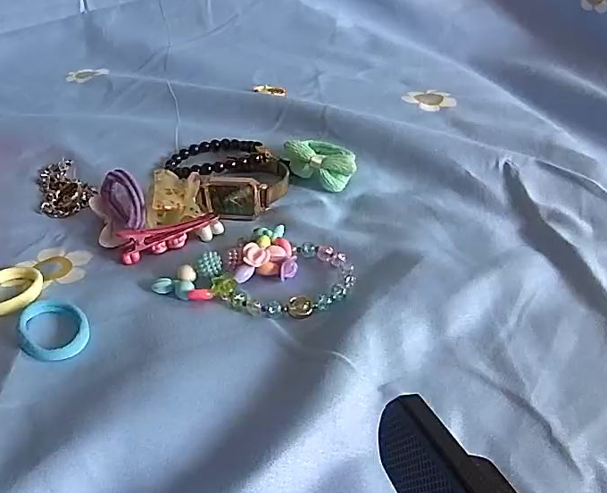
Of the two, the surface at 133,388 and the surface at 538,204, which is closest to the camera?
the surface at 133,388
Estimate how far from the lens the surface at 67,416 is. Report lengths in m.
0.191 meters
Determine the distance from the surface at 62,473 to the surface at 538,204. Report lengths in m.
0.287 meters
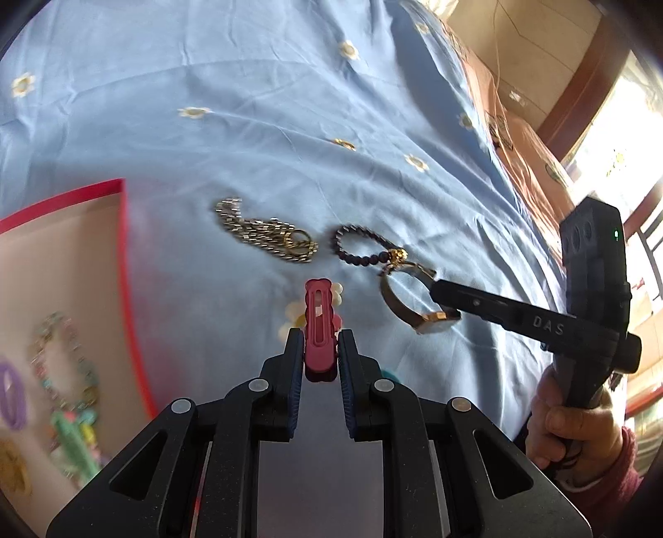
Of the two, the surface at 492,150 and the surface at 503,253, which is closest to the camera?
the surface at 503,253
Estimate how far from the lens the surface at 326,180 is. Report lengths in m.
0.254 meters
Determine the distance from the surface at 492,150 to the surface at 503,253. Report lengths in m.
0.396 meters
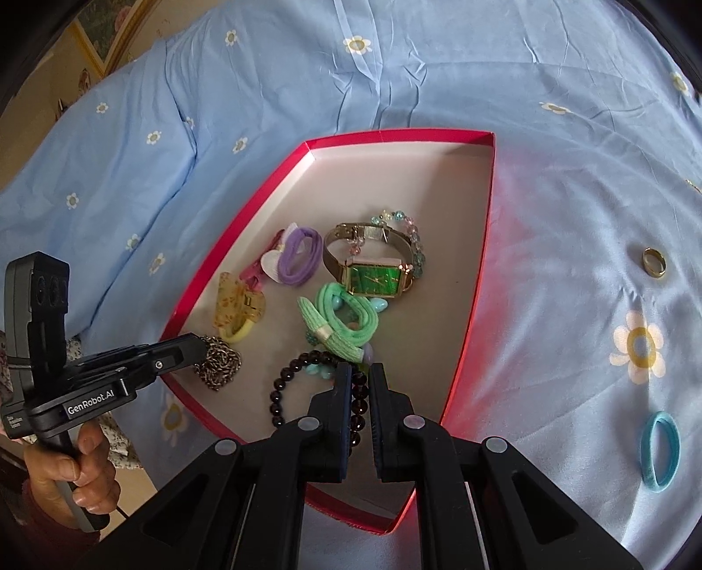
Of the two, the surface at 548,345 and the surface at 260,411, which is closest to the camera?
the surface at 548,345
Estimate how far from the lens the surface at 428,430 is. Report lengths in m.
0.076 meters
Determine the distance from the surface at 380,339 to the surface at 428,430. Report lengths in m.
0.076 meters
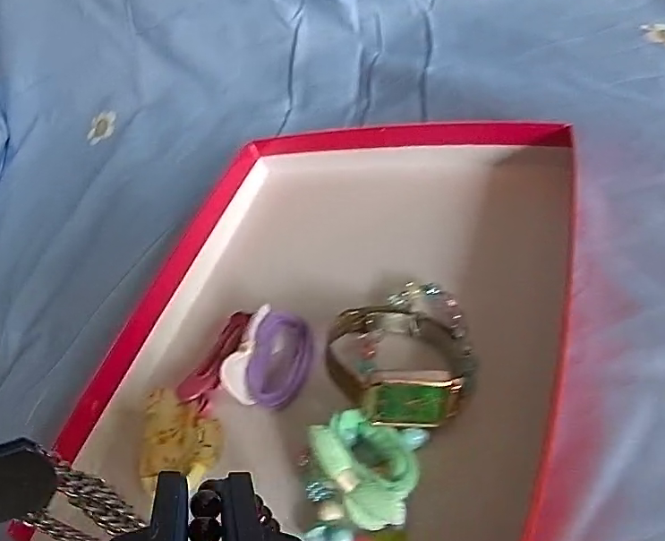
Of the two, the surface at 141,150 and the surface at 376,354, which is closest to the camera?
the surface at 376,354
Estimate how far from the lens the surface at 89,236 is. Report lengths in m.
0.451 meters
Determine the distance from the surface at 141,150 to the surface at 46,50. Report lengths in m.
0.270 meters
